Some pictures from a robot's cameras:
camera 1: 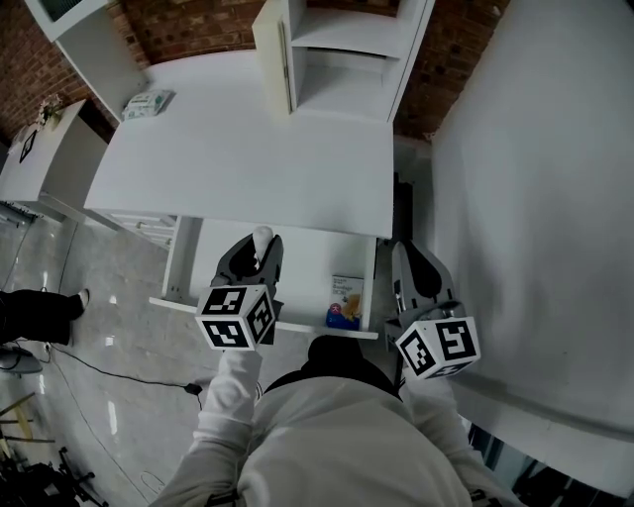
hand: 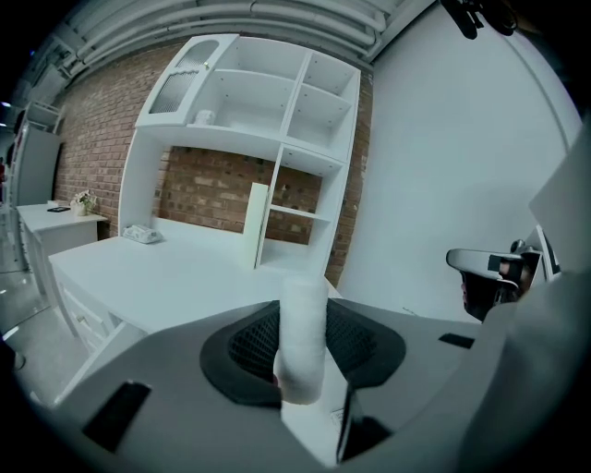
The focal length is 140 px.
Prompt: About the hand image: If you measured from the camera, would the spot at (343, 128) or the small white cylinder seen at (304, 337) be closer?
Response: The small white cylinder seen at (304, 337).

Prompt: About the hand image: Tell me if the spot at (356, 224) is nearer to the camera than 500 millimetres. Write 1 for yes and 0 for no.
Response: 0

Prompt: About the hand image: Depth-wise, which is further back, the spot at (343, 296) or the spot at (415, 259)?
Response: The spot at (343, 296).

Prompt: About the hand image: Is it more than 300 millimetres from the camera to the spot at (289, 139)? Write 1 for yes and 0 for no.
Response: 1

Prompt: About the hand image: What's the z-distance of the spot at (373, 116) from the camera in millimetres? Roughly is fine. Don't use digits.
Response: Seven hundred ninety-nine millimetres.

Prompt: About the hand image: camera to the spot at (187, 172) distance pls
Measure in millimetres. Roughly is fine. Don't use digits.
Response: Six hundred forty-three millimetres.

